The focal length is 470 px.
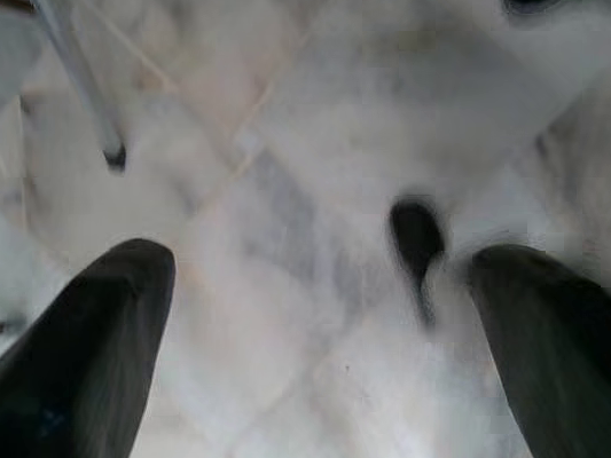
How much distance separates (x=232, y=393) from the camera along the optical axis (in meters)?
0.63

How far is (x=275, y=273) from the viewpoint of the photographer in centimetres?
62.8

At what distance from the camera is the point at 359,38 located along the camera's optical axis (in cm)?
61.9

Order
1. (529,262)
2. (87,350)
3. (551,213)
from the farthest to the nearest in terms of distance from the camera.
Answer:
1. (551,213)
2. (529,262)
3. (87,350)

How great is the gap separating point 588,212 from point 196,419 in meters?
0.59

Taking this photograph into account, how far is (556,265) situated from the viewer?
8.6cm

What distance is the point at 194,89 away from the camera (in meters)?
0.63

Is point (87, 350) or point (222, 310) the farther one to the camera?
point (222, 310)

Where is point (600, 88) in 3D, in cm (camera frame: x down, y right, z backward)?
(-17.8, 37.3, -60.1)

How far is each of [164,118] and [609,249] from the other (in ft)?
1.99

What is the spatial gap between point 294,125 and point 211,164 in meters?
0.12

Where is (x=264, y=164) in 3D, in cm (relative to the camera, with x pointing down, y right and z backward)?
(-8.7, -5.6, -62.7)

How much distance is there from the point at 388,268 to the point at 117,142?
0.39m

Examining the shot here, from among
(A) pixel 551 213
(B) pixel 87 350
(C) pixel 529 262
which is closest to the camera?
(B) pixel 87 350

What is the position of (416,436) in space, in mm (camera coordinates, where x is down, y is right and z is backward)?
(273, 145, -613)

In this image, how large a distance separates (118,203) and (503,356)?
2.077 feet

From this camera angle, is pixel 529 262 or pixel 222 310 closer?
pixel 529 262

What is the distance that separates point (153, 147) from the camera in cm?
63.8

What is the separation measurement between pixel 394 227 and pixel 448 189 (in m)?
0.08

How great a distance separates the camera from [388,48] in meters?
0.62

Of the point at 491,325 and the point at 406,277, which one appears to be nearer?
the point at 491,325

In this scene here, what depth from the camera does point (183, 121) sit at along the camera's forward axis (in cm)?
63.5

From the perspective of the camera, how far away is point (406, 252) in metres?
0.61
